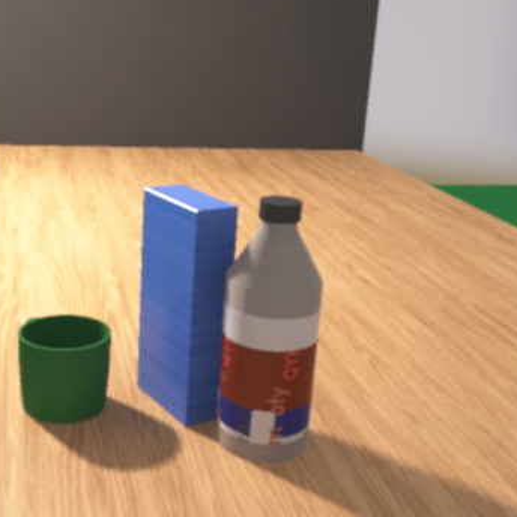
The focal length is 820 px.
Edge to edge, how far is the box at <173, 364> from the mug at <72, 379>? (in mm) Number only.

31

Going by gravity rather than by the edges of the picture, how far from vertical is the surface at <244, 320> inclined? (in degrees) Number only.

0

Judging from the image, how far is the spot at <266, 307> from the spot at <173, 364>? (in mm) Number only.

116

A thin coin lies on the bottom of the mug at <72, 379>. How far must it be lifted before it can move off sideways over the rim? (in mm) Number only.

60

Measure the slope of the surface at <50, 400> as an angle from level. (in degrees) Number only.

86

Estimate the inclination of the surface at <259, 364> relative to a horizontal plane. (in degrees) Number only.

90

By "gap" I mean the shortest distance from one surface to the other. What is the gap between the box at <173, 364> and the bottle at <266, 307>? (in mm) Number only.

6

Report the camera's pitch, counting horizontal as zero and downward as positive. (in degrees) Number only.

17

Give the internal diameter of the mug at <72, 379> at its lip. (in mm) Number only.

68

